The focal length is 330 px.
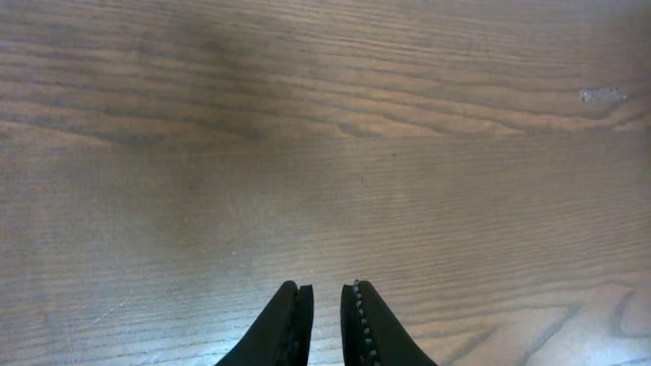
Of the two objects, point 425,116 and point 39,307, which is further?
point 425,116

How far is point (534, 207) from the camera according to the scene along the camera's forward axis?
0.333 meters

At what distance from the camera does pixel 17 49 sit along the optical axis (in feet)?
0.698

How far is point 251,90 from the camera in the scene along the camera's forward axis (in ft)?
0.847

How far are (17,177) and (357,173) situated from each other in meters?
0.228

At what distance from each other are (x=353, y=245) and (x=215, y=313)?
4.42 inches

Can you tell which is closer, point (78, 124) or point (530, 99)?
point (78, 124)

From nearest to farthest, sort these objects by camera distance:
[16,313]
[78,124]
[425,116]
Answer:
[16,313] < [78,124] < [425,116]

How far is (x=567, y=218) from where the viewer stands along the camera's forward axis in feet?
1.131

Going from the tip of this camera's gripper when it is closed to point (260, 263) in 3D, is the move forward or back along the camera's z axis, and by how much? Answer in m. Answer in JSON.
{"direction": "forward", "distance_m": 0.144}

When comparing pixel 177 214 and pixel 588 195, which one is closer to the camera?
pixel 177 214

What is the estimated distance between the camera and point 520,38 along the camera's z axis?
0.366 metres

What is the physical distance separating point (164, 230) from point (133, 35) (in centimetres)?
14.3

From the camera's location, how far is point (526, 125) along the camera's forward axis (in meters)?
0.347

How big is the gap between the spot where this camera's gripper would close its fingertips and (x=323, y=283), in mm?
163

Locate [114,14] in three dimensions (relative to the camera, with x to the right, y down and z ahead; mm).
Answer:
(-153, -121, 235)

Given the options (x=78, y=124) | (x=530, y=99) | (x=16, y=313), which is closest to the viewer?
(x=16, y=313)

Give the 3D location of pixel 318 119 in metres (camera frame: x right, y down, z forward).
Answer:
(-0.008, -0.053, 0.272)

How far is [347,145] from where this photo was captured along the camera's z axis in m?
0.277

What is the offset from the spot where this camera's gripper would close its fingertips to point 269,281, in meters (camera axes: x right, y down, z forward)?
(-0.042, 0.037, 0.144)

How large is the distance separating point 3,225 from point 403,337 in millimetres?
247

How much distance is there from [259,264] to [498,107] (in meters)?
0.282

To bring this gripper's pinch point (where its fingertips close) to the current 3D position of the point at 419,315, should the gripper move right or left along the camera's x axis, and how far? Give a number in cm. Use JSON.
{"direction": "right", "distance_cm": 7.7}

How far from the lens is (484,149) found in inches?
12.74

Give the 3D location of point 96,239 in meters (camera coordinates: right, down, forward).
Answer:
(-0.149, 0.036, 0.210)

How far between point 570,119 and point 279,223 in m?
0.349

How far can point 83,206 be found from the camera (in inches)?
8.27
